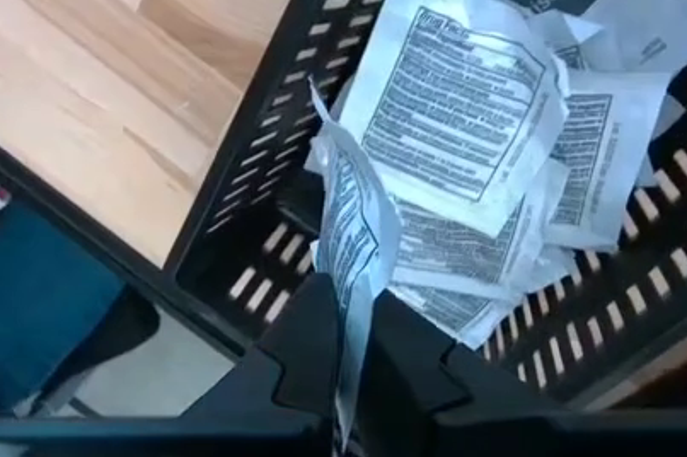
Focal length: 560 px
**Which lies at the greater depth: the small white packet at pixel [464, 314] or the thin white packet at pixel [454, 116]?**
the small white packet

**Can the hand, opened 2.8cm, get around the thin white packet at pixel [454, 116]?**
no

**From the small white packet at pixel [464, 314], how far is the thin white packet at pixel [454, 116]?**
around 7.3cm

